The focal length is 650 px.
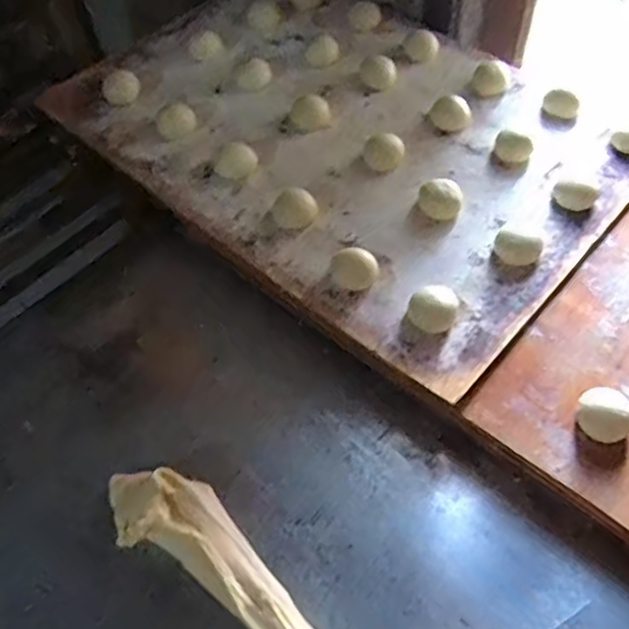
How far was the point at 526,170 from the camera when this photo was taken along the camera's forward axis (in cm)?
67.8

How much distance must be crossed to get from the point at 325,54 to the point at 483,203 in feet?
1.013

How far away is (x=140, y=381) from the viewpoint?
59.9 cm

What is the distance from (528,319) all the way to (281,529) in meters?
0.275

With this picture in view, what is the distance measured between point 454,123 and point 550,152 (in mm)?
110

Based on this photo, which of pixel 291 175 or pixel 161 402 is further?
pixel 291 175

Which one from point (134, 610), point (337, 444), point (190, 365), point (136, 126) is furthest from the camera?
point (136, 126)

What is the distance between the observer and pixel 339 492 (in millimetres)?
523

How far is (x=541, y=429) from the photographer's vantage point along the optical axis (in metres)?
0.520

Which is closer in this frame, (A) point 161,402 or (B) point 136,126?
(A) point 161,402

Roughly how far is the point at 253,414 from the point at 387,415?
11.7cm

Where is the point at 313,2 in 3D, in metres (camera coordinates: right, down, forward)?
(-0.001, -0.427, 0.886)

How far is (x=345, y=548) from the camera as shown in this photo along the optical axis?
0.501 metres

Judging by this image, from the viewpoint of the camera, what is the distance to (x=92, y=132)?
74.2 cm

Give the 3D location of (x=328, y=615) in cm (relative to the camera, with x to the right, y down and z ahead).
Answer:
(1.0, 21.8, 47.6)

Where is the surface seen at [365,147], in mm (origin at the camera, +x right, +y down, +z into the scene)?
(54, -179, 695)

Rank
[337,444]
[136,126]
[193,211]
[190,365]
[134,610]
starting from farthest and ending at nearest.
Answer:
[136,126] → [193,211] → [190,365] → [337,444] → [134,610]

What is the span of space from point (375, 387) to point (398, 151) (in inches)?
10.34

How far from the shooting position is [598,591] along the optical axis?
469 mm

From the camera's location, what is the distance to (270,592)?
44.8 cm

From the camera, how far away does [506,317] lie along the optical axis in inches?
22.46

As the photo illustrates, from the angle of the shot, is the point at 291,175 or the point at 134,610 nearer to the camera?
the point at 134,610

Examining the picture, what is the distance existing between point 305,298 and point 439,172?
214 mm
